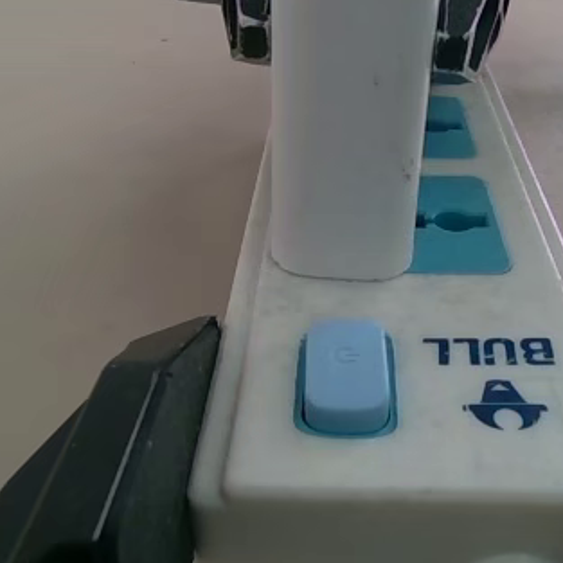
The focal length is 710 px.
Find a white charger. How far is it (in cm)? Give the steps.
Pixel: (346, 105)
Opposite edges: (273, 100), (427, 103)
Apparent size = √((427 - 273)² + (103 - 100)²) = 154 px
Physical size ≈ 2.2 cm
Depth = focal length · physical size / apparent size = 710 · 2.2 / 154 = 10.1 cm
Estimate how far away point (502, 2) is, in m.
0.13
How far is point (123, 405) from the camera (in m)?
0.07
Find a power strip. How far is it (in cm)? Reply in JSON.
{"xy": [490, 394], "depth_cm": 9.5}
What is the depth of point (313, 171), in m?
0.10
